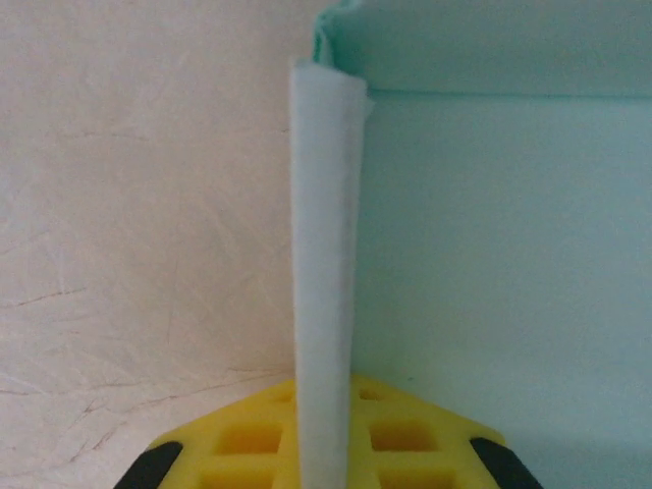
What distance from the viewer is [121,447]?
10.4 centimetres

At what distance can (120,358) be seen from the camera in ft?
0.309

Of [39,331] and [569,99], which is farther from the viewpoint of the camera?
[39,331]

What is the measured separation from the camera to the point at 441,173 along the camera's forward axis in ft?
0.248

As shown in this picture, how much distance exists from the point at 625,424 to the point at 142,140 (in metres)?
0.123

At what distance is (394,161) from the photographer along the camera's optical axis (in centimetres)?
7.5

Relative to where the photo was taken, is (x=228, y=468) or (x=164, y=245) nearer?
(x=228, y=468)

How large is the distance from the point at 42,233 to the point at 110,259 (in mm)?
15

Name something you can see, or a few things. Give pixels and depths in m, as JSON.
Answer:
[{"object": "box floor", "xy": [489, 255], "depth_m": 0.080}]

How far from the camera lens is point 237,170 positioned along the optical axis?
0.078m

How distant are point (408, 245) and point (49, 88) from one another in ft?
0.243

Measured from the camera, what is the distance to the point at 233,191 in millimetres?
80

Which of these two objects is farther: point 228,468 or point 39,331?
point 39,331

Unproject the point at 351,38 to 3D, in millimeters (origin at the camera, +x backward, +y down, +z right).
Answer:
(-68, -35, 5)

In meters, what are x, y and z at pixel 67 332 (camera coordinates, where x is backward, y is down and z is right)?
(-0.092, 0.020, -0.059)

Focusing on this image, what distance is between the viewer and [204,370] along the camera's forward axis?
0.312ft

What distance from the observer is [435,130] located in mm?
73

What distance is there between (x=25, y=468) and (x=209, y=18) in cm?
12.3
